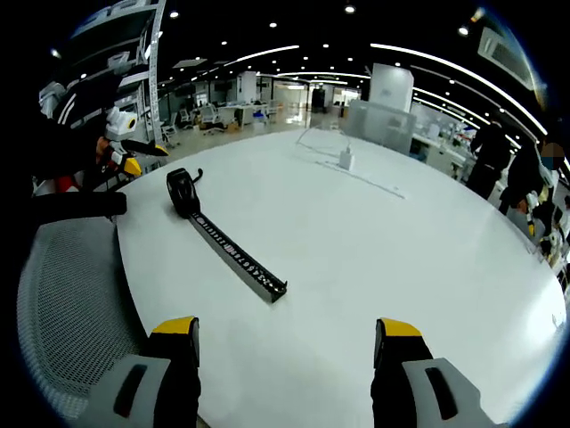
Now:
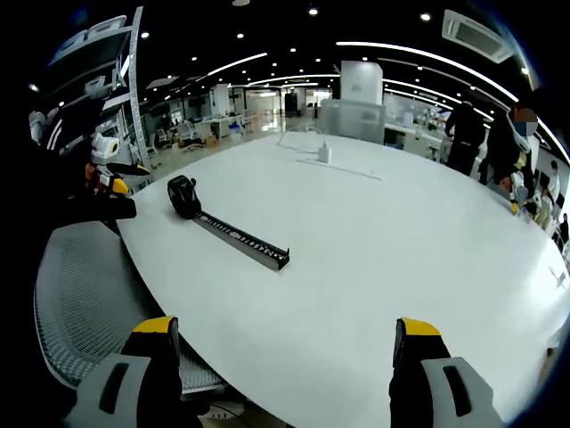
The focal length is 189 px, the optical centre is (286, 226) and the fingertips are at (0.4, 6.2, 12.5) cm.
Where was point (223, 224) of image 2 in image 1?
[219, 232]
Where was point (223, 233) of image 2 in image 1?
[217, 244]
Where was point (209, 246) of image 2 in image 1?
[202, 256]
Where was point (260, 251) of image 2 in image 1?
[254, 276]
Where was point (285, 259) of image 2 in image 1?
[281, 291]
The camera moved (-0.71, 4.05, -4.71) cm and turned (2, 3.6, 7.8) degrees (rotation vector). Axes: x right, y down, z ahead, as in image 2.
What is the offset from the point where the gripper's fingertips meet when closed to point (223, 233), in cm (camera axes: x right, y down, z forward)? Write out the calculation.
Match in image 1: (217, 244)
Lens distortion: small
Corrected for the turn = (217, 244) rotated by (-2, -3.6, -7.8) degrees = (207, 262)
Parallax in y = 262 - 233 = 29 px
Pixels from centre = 262 - 226 = 36 px
Depth = (focal length * move down - pixels from centre * move ahead) / parallax = (189 * 4.05 - 36 * (-4.71)) / 29 = (765.45 - (-169.56)) / 29 = 935.01 / 29 = 32.2 cm
Right of the camera ~ -11.3 cm
Down from the camera ~ 1.1 cm
From the fingertips = (right, down, depth) - fingertips = (-11.3, 1.1, 32.2) - (0.4, 6.2, 12.5) = (-11.7, -5.1, 19.7) cm
Would closing now pinch that exact spot? no
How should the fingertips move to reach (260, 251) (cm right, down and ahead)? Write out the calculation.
Match in image 1: (254, 276)
Lens distortion: small
Corrected for the turn = (254, 276) rotated by (-2, -3.6, -7.8) degrees = (249, 289)
Parallax in y = 289 - 251 = 38 px
Pixels from centre = 289 - 226 = 63 px
Depth = (focal length * move down - pixels from centre * move ahead) / parallax = (189 * 4.05 - 63 * (-4.71)) / 38 = (765.45 - (-296.73)) / 38 = 1062.18 / 38 = 28.0 cm
Right of the camera = (x - centre x) * depth / focal length = (260 - 286) * 28.0 / 189 = -3.9 cm
Down from the camera = (y - centre y) * depth / focal length = (251 - 226) * 28.0 / 189 = 3.7 cm
From the fingertips = (right, down, depth) - fingertips = (-3.9, 3.7, 28.0) - (0.4, 6.2, 12.5) = (-4.3, -2.5, 15.5) cm
Would closing now pinch that exact spot? no
